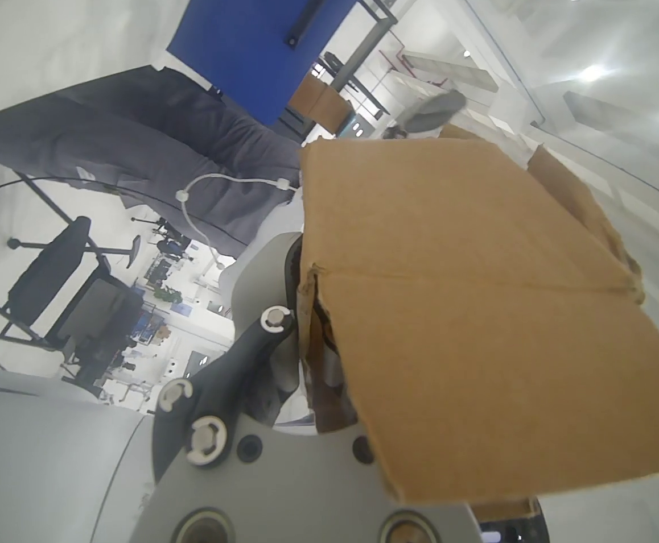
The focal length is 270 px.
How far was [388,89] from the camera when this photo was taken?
6.46m

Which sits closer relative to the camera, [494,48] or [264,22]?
[264,22]

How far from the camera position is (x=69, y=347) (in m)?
1.04

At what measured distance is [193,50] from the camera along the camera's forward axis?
38.9 cm

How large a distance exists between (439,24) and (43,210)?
7.19m

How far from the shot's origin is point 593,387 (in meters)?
0.06

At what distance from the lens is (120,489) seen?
268mm

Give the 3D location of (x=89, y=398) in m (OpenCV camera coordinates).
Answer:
(-0.319, 0.170, 0.331)

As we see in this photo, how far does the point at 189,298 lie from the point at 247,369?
19.995 feet

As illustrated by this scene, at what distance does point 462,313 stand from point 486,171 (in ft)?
0.24

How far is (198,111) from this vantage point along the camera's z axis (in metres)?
0.73

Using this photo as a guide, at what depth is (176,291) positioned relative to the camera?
17.068 ft

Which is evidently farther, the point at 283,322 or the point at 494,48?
the point at 494,48

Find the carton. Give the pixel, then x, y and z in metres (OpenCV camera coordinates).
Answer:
(470, 313), at (0.036, 0.011, 0.072)

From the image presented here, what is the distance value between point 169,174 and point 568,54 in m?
6.44

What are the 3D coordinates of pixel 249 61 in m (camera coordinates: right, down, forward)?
(-0.133, -0.353, 0.424)

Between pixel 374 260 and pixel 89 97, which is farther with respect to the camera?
pixel 89 97

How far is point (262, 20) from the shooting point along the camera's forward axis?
15.13 inches
